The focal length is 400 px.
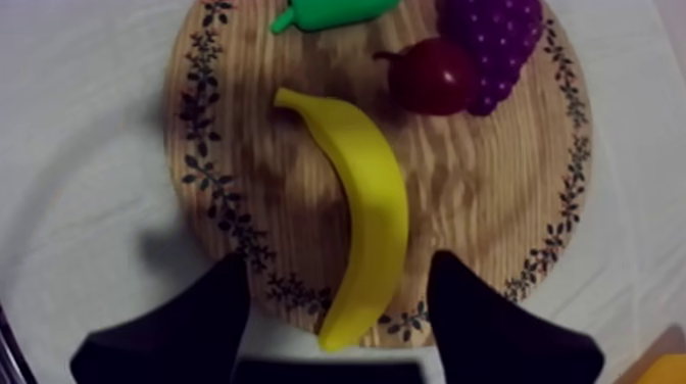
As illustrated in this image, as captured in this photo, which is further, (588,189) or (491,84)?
(588,189)

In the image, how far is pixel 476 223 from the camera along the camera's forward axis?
252 mm

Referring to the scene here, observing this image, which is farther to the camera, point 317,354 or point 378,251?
point 317,354

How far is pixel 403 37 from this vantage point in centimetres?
24.6

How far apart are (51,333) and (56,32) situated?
0.639 ft

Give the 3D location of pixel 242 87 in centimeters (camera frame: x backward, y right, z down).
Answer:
(-21.7, -6.4, -6.1)

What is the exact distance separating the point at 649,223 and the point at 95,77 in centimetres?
47.3

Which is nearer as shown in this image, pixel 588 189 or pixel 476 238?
pixel 476 238

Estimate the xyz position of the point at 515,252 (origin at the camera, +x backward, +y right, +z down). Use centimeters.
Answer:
(-25.5, 11.0, 4.1)

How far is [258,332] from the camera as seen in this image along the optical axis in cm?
22.3

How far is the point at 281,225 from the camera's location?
22.1 centimetres

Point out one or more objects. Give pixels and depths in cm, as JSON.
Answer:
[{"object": "small red fruit", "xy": [434, 76], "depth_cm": 20.9}, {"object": "round wooden board", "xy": [491, 194], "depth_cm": 25.6}, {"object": "yellow banana", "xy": [368, 204], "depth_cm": 20.2}]

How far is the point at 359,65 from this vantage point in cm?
23.8

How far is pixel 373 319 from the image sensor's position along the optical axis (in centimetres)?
20.2

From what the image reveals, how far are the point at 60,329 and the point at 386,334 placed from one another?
8.27 inches

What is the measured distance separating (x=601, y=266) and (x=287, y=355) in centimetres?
26.6

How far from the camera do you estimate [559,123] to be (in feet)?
0.88

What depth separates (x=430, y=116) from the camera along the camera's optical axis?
0.817 ft
